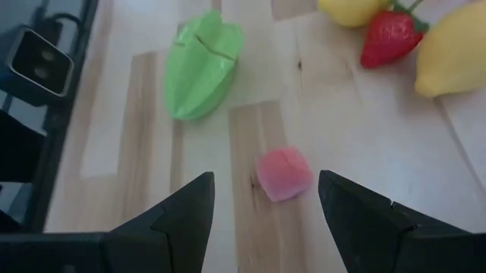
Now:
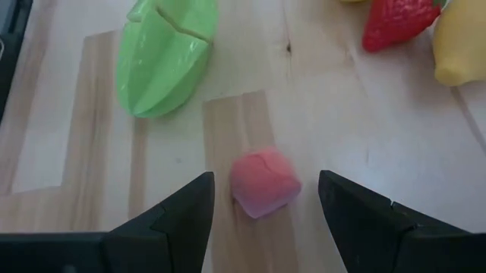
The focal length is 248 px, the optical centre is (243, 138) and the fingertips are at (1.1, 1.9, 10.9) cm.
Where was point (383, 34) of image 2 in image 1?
[376, 55]
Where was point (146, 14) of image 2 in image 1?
[189, 40]
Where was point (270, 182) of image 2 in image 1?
[289, 173]
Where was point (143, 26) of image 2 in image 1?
[186, 50]
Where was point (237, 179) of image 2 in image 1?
[262, 170]
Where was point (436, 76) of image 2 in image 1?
[416, 90]
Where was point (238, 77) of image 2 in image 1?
[257, 88]
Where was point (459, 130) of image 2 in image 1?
[439, 132]
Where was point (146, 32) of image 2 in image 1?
[188, 55]
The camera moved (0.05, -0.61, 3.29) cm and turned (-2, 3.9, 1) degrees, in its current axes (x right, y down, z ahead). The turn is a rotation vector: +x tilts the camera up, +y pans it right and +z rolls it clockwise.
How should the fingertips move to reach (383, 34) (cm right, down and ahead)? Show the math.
Match in image 1: (376, 55)
Lens distortion: small
Without the rotation = (376, 55) rotated by (2, -3.9, -1) degrees = (355, 46)
Disparity in x = 355 - 383 = -28 px
Pixels from centre = 355 - 243 = 112 px
Depth = (focal length × move right - pixels from centre × move ahead) / disparity = (248 × 0.05 - 112 × 3.29) / (-28) = (12.4 - 368.48) / (-28) = -356.08 / (-28) = 12.7 cm
Right of the camera = (x - centre x) × depth / focal length = (383 - 243) × 12.7 / 248 = 7.2 cm
Down from the camera = (y - centre y) × depth / focal length = (34 - 138) × 12.7 / 248 = -5.3 cm
Offset = (right, down, depth) - fingertips = (7.2, -5.3, 12.7) - (1.1, 1.9, 10.9) = (6.1, -7.2, 1.8) cm
Between the fingers? no
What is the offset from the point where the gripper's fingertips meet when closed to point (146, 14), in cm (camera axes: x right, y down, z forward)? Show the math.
Match in image 1: (189, 40)
Lens distortion: small
Without the rotation = (189, 40) rotated by (2, -3.9, -1) degrees = (168, 29)
Disparity in x = 168 - 146 = 22 px
Pixels from centre = 168 - 243 = -75 px
Depth = (focal length × move right - pixels from centre × move ahead) / disparity = (248 × 0.05 - (-75) × 3.29) / 22 = (12.4 - (-246.75)) / 22 = 259.15 / 22 = 11.8 cm
Right of the camera = (x - centre x) × depth / focal length = (146 - 243) × 11.8 / 248 = -4.6 cm
Down from the camera = (y - centre y) × depth / focal length = (14 - 138) × 11.8 / 248 = -5.9 cm
Offset = (right, down, depth) - fingertips = (-4.6, -5.9, 11.8) - (1.1, 1.9, 10.9) = (-5.7, -7.8, 0.9) cm
Between the fingers? no
